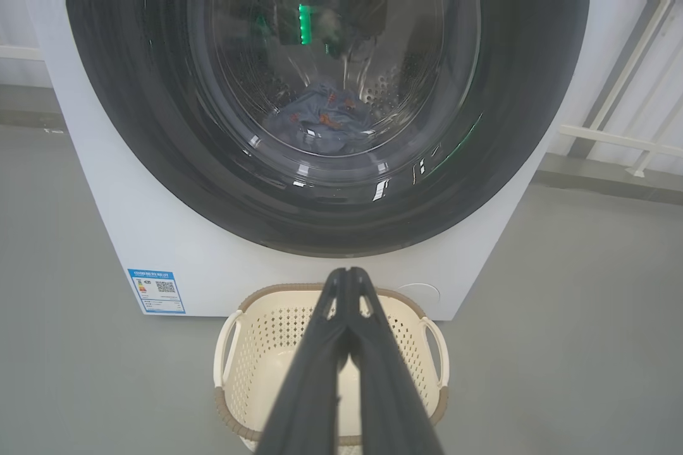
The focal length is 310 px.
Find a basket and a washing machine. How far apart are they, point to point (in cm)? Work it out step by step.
Basket: pixel (269, 321), depth: about 50.9 cm
Washing machine: pixel (243, 143), depth: about 37.7 cm
Gap across the image: about 25.3 cm
Depth gap = 50.9 - 37.7 = 13.2 cm
Total distance = sqrt(gap across the image^2 + depth gap^2) = sqrt(25.3^2 + 13.2^2) = 28.5 cm
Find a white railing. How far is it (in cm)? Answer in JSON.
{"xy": [651, 139], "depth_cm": 133.4}
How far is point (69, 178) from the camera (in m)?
0.836
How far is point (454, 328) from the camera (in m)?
0.666
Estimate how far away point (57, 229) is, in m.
0.696
